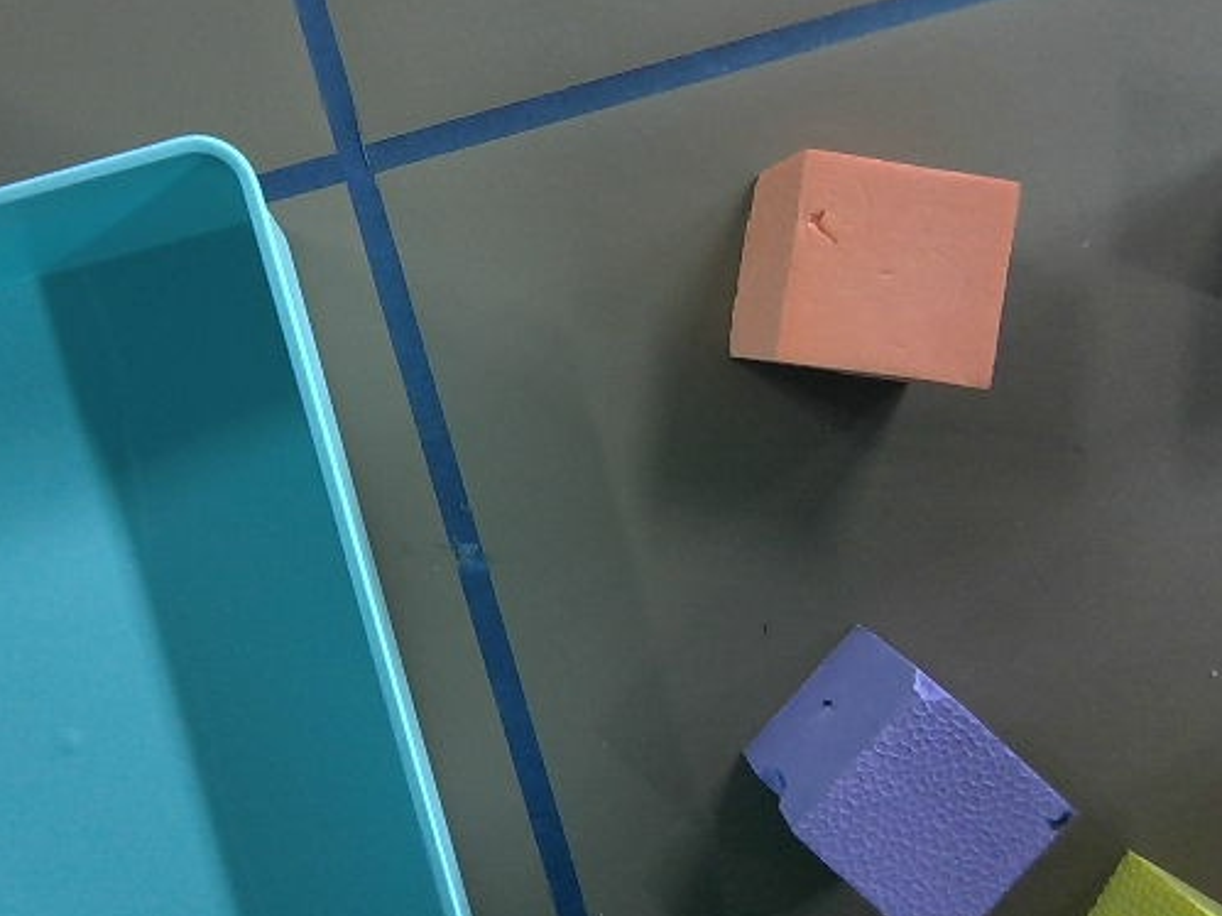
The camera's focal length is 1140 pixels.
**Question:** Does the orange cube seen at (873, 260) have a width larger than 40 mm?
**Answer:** Yes

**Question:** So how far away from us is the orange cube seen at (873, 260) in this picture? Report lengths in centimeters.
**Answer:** 32.1 cm

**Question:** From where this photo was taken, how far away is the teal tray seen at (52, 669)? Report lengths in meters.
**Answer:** 0.372 m

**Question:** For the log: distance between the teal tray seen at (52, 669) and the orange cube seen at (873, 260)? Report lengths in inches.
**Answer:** 11.3 in

